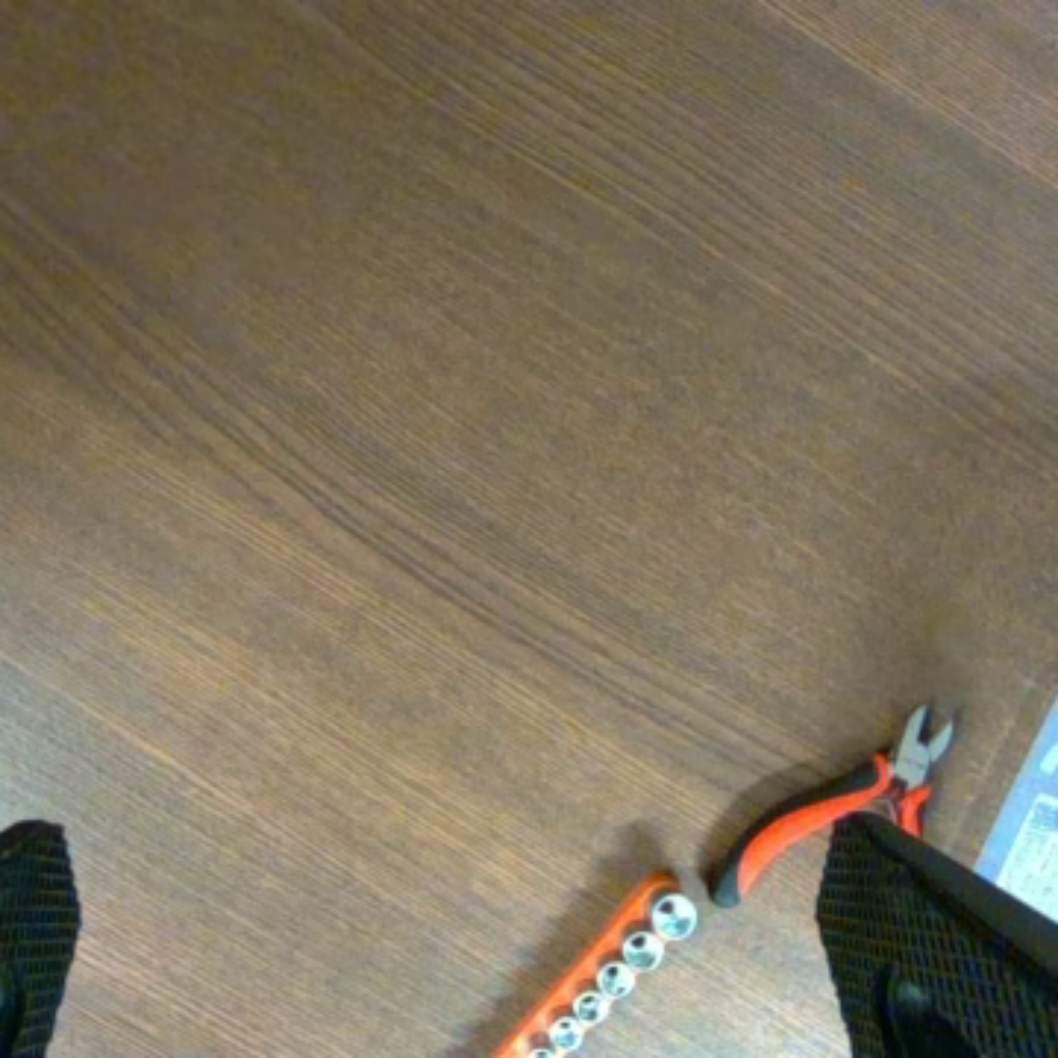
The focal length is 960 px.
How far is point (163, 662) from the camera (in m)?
0.361
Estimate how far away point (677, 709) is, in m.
0.364
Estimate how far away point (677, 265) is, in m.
0.378
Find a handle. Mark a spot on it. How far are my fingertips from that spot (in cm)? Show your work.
Where the fingertips would meet: at (447, 868), depth ≈ 9.5 cm
Handle: at (789, 827), depth ≈ 35.4 cm
Forward = object depth - fingertip depth = 35.4 - 9.5 = 25.9 cm
Right of the fingertips ≈ 12.5 cm
Down from the fingertips ≈ 7.7 cm
Distance = sqrt(forward^2 + right^2 + down^2) = sqrt(25.9^2 + 12.5^2 + 7.7^2) = 29.8 cm
